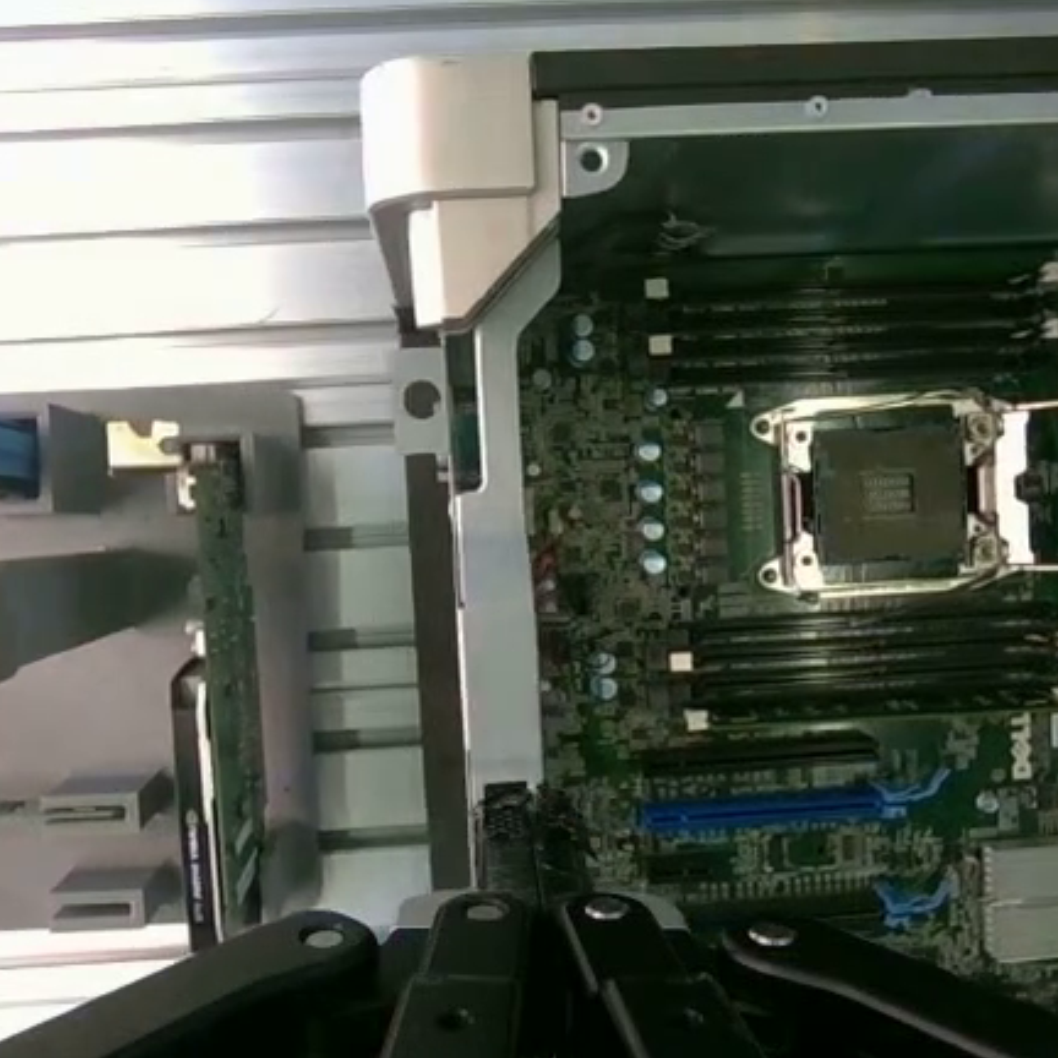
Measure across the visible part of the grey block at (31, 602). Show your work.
Actual size ~ 2.7 cm
Endpoints: (27, 559), (37, 659)
Size in the image = sqrt((37 - 27)**2 + (659 - 559)**2) = 100 px
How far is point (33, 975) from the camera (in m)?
0.378
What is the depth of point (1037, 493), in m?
0.365
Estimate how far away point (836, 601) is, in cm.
36.3
